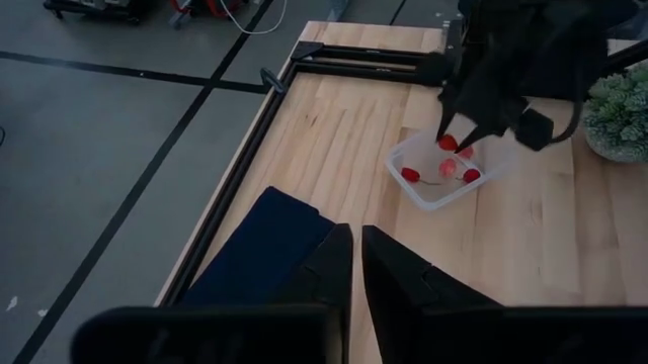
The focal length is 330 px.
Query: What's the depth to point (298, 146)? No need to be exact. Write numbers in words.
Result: Sixty-two centimetres
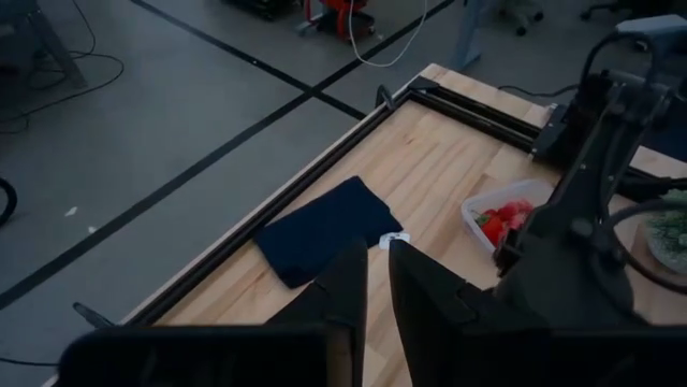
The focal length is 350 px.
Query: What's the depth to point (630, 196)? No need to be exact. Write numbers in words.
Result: Sixty-nine centimetres
